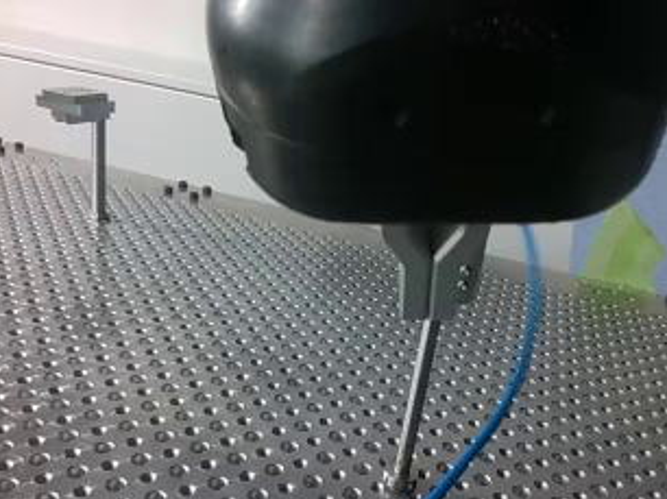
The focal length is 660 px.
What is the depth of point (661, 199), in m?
0.951
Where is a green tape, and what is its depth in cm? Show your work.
Position in the image: (626, 253)
Edges: (597, 237), (662, 256)
Size in the image = √((662 − 597)² + (256 − 237)²) = 68 px
Physical size ≈ 6.8 cm
Depth = focal length × physical size ÷ size in the image = 660 × 6.8 ÷ 68 = 66.0 cm
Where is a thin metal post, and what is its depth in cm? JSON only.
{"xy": [402, 484], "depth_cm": 32.6}
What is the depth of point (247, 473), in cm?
32.2
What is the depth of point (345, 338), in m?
0.468
